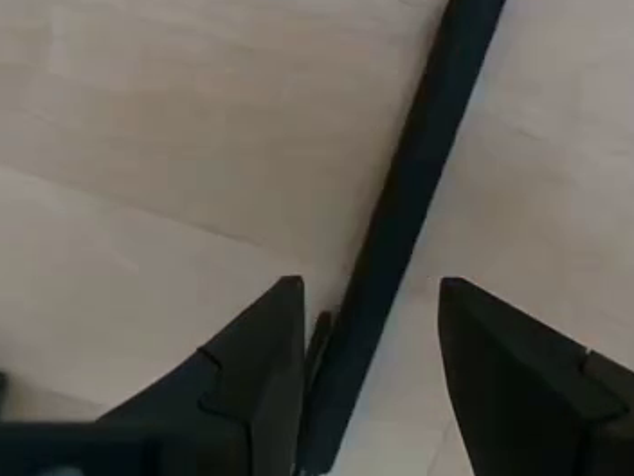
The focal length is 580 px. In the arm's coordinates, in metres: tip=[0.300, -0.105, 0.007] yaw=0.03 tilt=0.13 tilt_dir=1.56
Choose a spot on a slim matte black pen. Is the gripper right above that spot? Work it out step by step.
Slim matte black pen: pixel (418, 168)
Where the gripper would land: (366, 280)
Gap right in the picture ≈ 0.011 m
Gap up in the picture ≈ 0.023 m
Picture right, in the arm's axes = (cos(yaw), sin(yaw)) = (cos(0.03), sin(0.03)) = (1.000, 0.030)
Picture up, in the arm's axes = (-sin(yaw), cos(yaw)) = (-0.030, 1.000)
Move = gap right * picture right + gap up * picture up = 0.011 * (1.000, 0.030) + 0.023 * (-0.030, 1.000) = (0.010, 0.023) m
New position = tip + move = (0.300, -0.105) + (0.010, 0.023) = (0.310, -0.082) m
Distance to move = sqrt(0.010^2 + 0.023^2) = 0.025 m
Lined up (within 0.02 m)? 0.025 >= 0.02, so no
